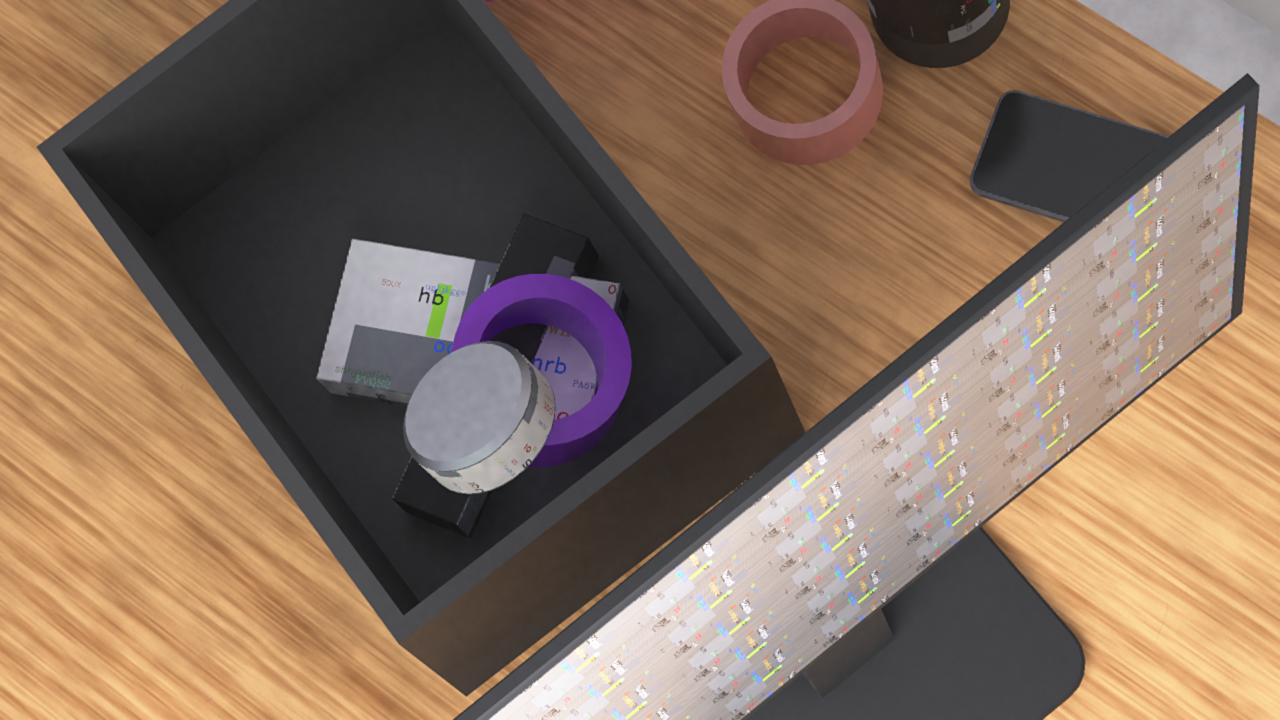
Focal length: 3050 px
How distant is the can seen at column 479, row 417 from the monitor seen at column 923, row 487? Reply in plain English.
Answer: My estimate is 0.30 m.
Could you figure out which of the point at column 472, row 65 and the point at column 506, row 546 is farther away? Reply in plain English.
Answer: My answer is the point at column 472, row 65.
How far does the can seen at column 479, row 417 lie from the point of view of this shot? Reply in plain English.
Answer: Estimated at 1.71 m.
What's the z-distance of the monitor seen at column 923, row 487 from the camera? Reply in plain English.
Answer: Estimated at 1.51 m.
Camera distance of the point at column 921, row 582? Reply in plain English.
Answer: Roughly 1.80 m.
Depth of the point at column 452, row 590 from the viewer? Reply in plain English.
Answer: It's about 1.68 m away.
i need the depth for the point at column 308, row 426
Reply in plain English.
Answer: 1.90 m or so.
